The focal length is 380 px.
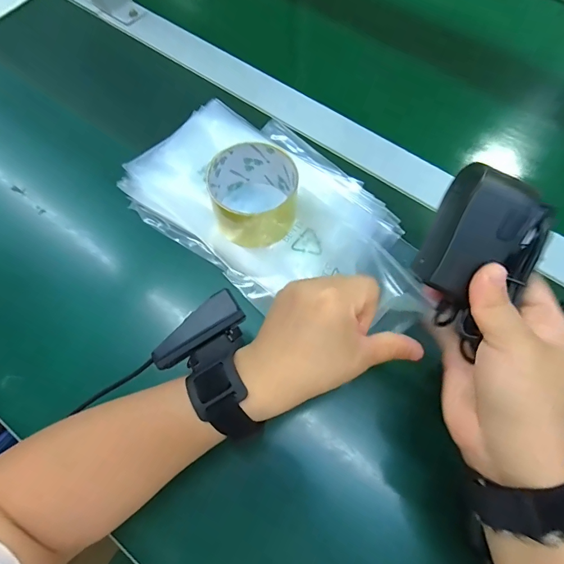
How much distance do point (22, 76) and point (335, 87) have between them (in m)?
0.653

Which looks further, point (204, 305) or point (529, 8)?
point (529, 8)

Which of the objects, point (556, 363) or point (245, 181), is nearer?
point (556, 363)

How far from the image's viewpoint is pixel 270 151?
0.352 m

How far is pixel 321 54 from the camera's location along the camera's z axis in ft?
2.958

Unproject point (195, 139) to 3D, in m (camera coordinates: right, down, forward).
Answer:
(-0.096, -0.158, 0.417)

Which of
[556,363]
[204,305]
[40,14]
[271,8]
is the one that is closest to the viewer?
[556,363]

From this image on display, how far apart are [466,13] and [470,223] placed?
0.703 meters

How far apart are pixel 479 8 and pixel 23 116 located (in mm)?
810

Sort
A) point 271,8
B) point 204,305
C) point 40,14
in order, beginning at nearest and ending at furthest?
point 204,305, point 40,14, point 271,8

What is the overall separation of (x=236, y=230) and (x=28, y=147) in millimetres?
527

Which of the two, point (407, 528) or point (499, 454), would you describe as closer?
point (499, 454)

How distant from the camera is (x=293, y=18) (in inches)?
34.36

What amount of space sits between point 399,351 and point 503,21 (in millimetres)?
742

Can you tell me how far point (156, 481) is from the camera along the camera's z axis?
25.9 cm

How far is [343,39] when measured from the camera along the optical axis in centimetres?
83.2

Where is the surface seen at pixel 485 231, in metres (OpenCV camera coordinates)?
(0.113, -0.028, 0.208)

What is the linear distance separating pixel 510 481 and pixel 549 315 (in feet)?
0.296

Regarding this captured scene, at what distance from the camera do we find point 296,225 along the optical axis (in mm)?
373

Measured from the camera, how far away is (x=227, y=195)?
1.292 ft

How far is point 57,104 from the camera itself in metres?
0.630

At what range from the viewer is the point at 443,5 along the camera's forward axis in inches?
26.93

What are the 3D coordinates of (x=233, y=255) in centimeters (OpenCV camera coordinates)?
(-4.7, -2.6, 36.1)
